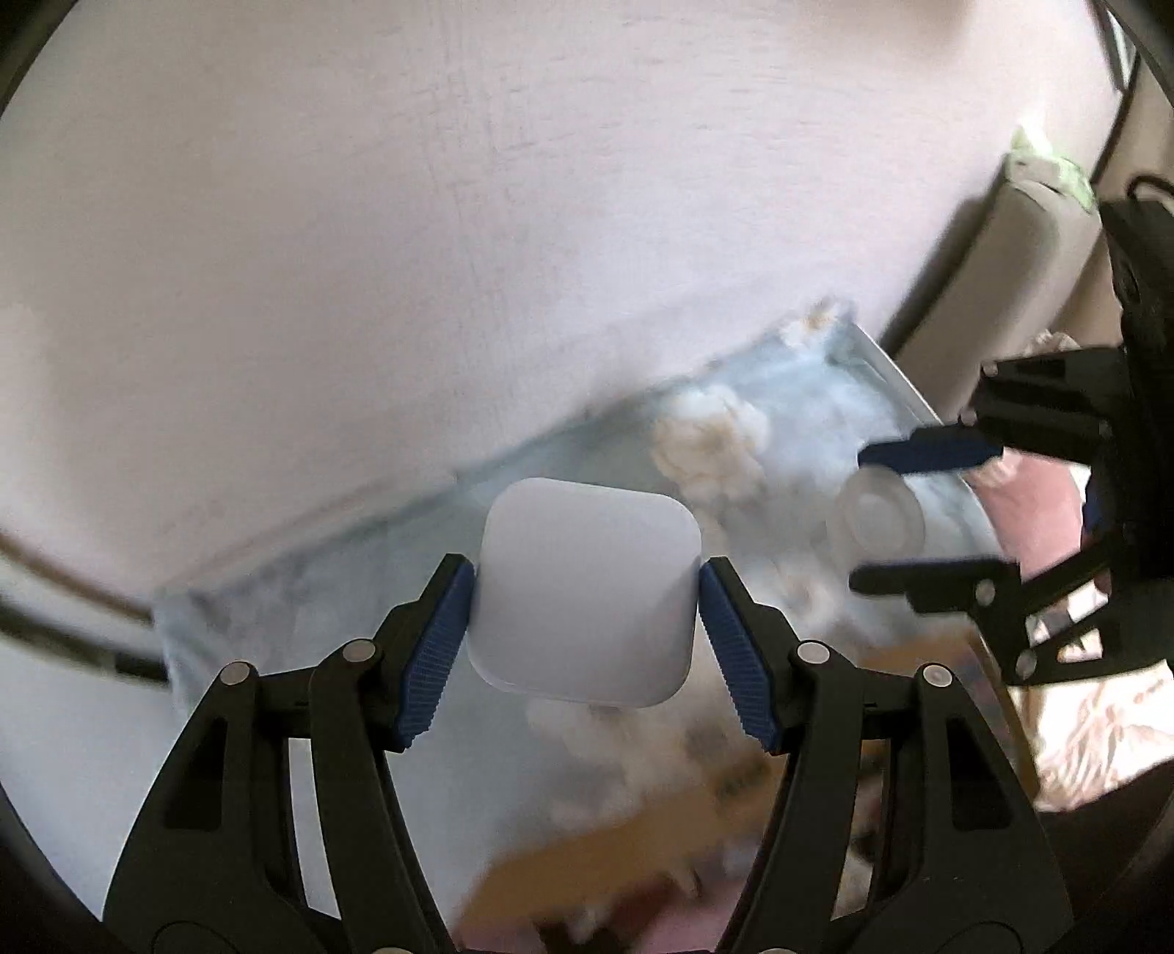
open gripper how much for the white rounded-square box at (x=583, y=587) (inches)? 2.3 inches.
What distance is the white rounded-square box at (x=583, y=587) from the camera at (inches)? 4.5 inches.
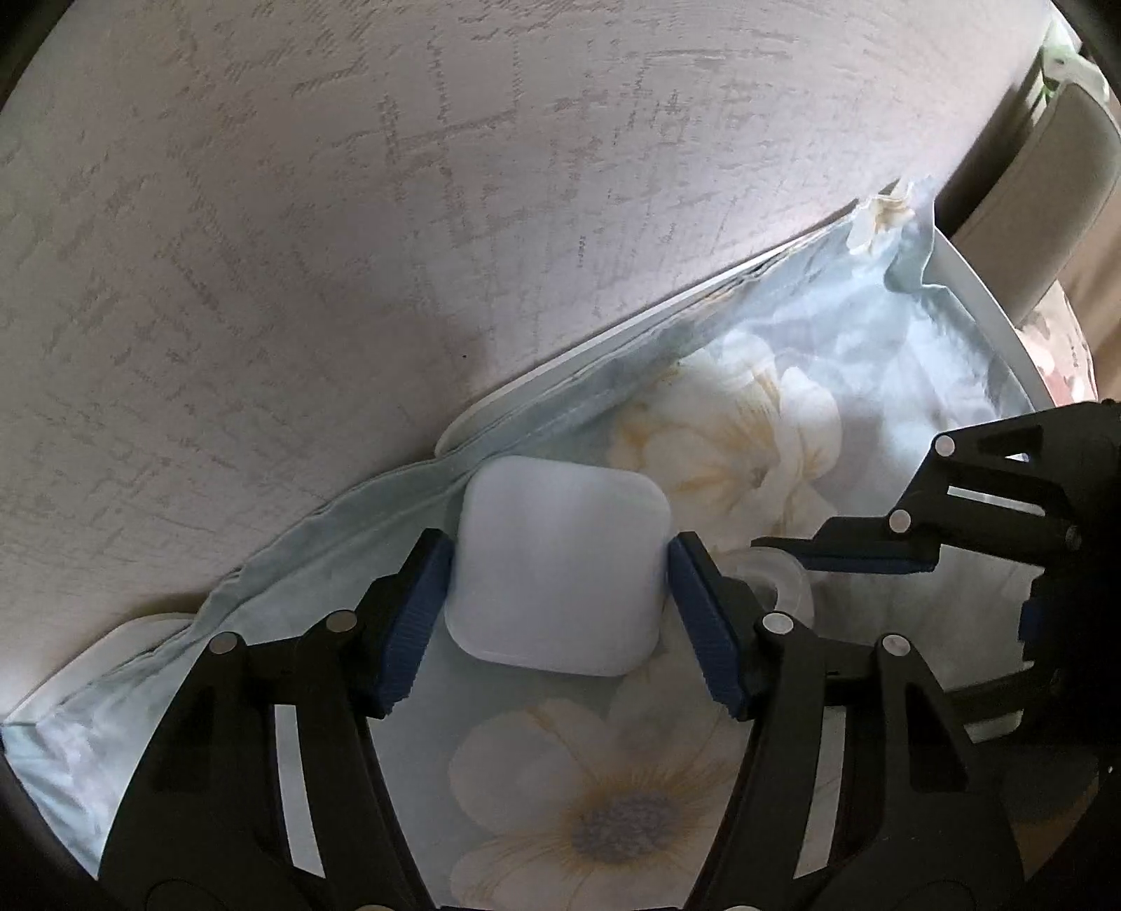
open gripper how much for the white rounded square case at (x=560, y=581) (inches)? 2.1 inches.
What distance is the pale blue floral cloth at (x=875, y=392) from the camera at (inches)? 6.4 inches.
